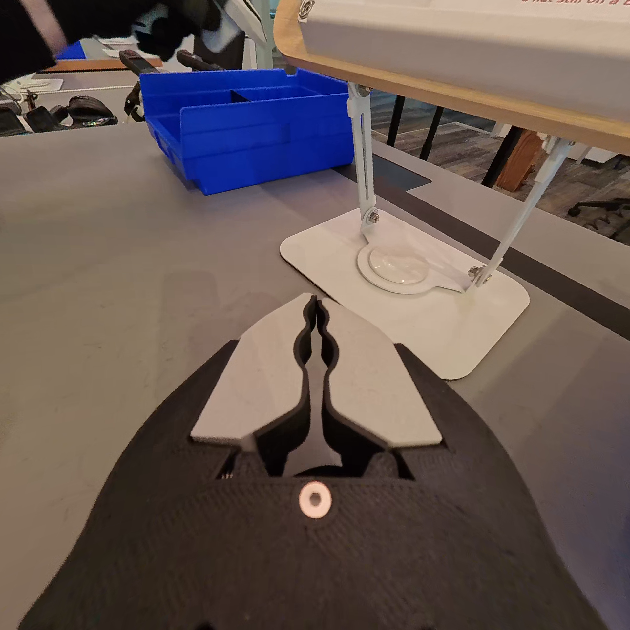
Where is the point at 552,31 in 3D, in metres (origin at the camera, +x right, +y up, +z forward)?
(0.088, 0.105, 0.098)

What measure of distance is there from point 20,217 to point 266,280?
12.42 inches

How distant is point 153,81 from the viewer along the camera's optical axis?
0.40 metres

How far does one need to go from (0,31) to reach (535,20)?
0.44 metres

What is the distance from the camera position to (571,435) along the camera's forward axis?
7.00 inches

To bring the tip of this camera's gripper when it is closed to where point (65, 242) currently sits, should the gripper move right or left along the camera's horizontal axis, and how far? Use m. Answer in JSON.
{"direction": "left", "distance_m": 0.271}

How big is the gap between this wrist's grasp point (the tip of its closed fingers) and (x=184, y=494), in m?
0.10

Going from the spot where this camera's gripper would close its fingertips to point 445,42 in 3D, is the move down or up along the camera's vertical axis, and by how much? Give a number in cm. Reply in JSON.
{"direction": "up", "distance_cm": 11.8}

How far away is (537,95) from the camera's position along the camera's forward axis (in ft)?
0.37

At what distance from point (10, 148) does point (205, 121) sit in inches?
16.20

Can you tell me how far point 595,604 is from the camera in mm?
126

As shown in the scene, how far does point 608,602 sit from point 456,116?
5035 millimetres

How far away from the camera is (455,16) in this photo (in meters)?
0.12

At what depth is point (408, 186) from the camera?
42.4cm

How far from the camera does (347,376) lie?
8.2 cm

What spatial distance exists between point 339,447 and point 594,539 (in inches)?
7.03

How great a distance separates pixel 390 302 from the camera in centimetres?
24.7

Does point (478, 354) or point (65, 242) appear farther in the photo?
point (65, 242)

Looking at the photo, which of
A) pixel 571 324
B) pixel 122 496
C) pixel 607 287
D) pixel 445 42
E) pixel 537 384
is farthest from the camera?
pixel 607 287

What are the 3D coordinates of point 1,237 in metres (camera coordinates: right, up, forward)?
(-0.339, 0.084, 0.285)

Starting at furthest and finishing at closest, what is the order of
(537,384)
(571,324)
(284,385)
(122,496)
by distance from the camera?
(571,324) > (537,384) > (284,385) > (122,496)

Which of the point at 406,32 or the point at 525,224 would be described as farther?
the point at 525,224

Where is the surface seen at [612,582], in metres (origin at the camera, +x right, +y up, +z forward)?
(0.148, -0.133, 0.131)

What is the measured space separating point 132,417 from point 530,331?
0.32 m

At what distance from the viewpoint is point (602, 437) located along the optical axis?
177mm

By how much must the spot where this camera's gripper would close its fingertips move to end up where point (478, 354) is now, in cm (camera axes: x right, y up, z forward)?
(13.1, -3.9, 6.9)

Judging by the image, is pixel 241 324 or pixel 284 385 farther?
pixel 241 324
